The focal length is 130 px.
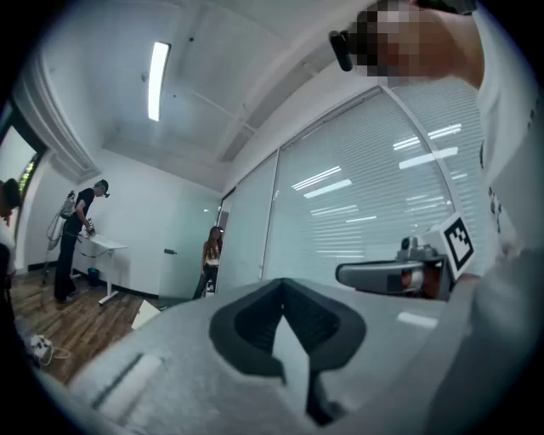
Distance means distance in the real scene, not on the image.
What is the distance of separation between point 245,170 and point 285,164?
100.4cm

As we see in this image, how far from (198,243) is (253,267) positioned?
67.87 inches

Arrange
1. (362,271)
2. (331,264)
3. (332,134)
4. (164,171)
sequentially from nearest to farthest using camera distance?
(362,271) → (331,264) → (332,134) → (164,171)

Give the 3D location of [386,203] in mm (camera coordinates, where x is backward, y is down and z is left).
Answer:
(-450, -53, -471)

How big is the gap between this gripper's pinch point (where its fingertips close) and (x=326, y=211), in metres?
0.628

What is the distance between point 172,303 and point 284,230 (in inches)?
96.76

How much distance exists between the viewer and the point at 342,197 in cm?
62.5

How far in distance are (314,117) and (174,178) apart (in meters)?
2.602

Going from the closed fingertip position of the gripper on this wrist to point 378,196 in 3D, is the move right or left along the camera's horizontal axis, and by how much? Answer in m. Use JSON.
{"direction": "right", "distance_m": 0.450}

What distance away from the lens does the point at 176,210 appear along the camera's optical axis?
2.006 metres

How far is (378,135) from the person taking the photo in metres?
0.526

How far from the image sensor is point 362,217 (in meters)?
0.518

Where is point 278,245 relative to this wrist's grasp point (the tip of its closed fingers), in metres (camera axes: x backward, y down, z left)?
(-0.764, 0.157, -0.007)

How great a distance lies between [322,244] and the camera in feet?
2.081

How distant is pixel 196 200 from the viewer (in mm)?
2289

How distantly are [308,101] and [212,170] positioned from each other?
2.417 m

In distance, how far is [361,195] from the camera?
21.55 inches

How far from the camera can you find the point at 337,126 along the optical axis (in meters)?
0.774

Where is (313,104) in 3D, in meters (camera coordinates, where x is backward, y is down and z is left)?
(-1.029, -1.120, -0.372)

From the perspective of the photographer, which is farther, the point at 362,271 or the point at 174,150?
the point at 174,150

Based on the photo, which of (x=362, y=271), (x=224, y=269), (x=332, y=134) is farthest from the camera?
(x=224, y=269)

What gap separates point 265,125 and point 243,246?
195.0cm

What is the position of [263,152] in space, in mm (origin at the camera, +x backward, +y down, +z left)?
(-1565, -824, 161)

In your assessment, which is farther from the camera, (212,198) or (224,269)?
(212,198)

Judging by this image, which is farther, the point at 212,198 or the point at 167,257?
the point at 212,198

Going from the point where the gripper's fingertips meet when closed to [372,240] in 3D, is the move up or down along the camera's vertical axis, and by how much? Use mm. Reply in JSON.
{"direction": "down", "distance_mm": 52}

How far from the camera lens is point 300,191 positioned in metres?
0.871
